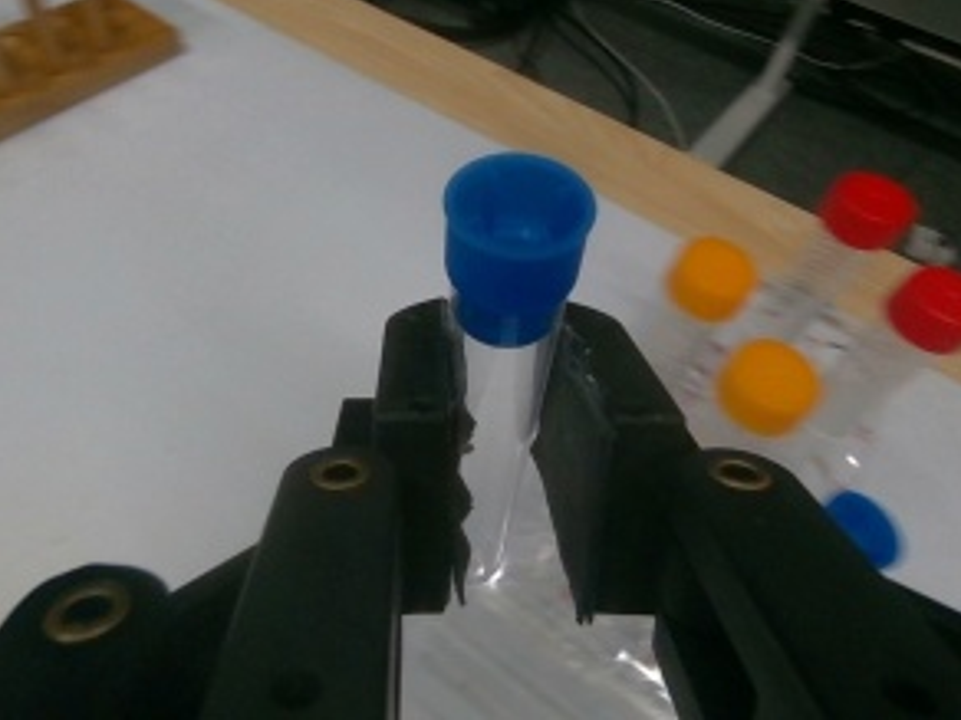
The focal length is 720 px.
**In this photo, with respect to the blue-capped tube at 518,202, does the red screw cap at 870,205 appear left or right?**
right

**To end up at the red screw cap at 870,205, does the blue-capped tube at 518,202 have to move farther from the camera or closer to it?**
farther

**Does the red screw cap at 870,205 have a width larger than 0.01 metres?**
yes

